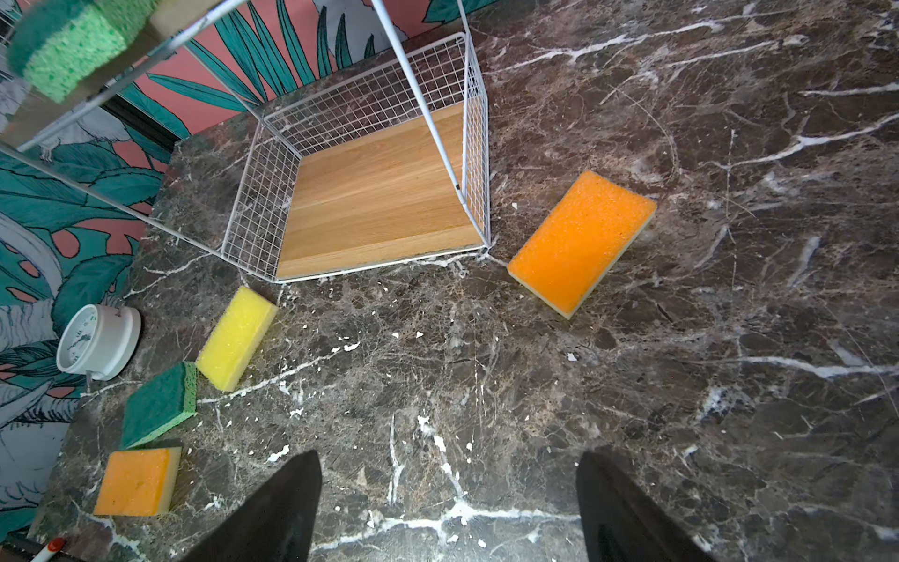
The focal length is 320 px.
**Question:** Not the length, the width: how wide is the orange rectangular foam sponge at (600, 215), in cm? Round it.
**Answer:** 7 cm

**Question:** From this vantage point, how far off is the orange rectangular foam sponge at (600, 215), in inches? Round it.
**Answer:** 11 in

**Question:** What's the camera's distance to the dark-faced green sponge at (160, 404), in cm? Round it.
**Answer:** 42 cm

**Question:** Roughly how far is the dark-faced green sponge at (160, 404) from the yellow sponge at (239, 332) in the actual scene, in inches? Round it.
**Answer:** 6 in

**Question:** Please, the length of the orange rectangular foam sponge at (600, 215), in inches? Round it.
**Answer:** 5 in

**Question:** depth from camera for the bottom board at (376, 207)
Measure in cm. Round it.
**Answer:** 40 cm

